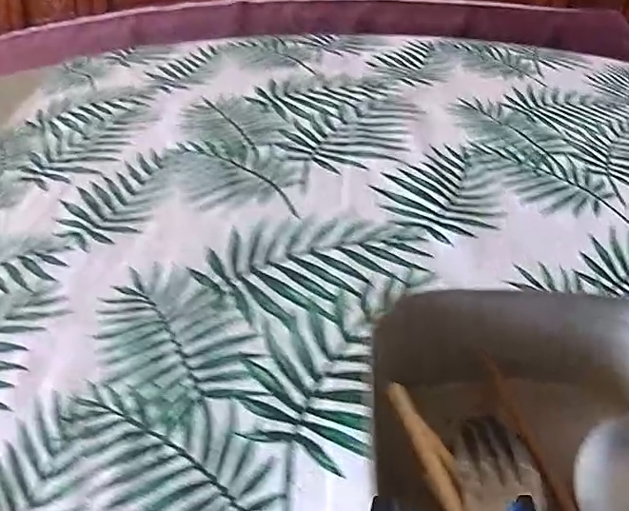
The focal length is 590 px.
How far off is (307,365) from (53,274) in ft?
0.546

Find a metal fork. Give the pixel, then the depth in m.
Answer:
[490, 462], 0.193 m

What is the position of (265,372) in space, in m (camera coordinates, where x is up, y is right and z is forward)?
(-0.050, -0.022, 0.253)

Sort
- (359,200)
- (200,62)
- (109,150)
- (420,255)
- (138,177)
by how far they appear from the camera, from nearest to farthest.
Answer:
1. (420,255)
2. (359,200)
3. (138,177)
4. (109,150)
5. (200,62)

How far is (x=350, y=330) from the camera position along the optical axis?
0.269 meters

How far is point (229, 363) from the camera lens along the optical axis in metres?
0.258

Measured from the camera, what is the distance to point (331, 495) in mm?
206

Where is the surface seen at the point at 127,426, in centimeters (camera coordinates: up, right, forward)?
(-6.8, -8.3, 23.5)

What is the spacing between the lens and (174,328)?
0.276 metres

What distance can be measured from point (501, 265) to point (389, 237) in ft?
0.206

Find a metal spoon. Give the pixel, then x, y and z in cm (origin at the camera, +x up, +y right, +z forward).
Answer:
(627, 473), at (-7.6, 11.0, 17.5)

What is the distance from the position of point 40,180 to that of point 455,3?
2.970ft

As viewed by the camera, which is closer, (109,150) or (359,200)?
(359,200)

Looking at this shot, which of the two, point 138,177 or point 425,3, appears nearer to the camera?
point 138,177

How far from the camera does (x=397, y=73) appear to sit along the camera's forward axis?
0.497 m

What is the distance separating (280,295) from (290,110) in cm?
20.3

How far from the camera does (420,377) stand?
224mm

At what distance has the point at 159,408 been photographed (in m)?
0.241

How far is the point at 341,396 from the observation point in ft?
0.789
